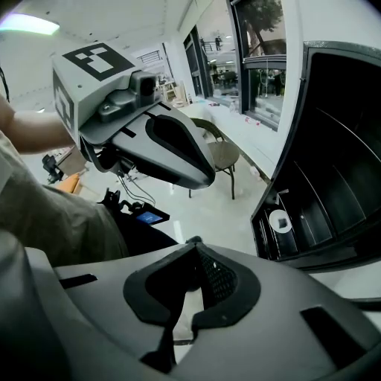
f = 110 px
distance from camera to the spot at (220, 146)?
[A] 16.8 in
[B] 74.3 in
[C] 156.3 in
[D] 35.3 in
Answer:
D
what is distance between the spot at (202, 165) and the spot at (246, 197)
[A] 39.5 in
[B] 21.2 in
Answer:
A
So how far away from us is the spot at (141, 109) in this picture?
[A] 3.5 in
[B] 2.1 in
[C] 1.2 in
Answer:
A
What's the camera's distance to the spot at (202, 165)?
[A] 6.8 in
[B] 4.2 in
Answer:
B
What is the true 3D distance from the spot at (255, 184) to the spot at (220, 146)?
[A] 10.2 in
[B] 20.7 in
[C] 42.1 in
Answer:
B
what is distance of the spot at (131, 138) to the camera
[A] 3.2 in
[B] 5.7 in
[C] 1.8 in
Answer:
A
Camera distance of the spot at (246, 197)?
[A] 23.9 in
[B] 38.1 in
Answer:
B
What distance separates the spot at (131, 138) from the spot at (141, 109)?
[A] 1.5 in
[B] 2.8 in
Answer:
A
